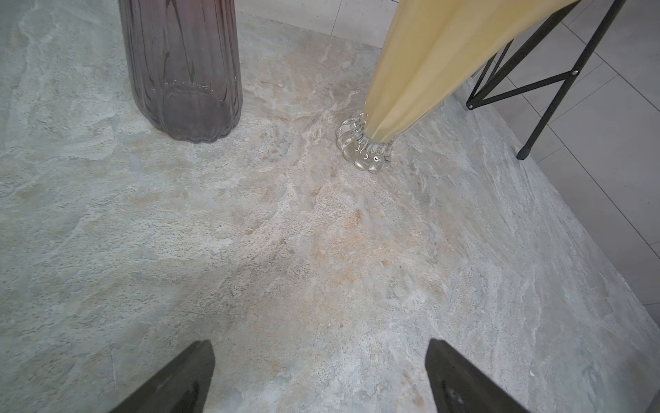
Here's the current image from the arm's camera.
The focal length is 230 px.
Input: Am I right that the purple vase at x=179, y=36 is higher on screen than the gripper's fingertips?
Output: yes
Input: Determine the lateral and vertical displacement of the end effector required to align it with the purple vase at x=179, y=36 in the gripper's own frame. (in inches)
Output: 4.3 inches to the left, then 4.8 inches up
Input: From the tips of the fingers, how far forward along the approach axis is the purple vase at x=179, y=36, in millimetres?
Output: ~155 millimetres
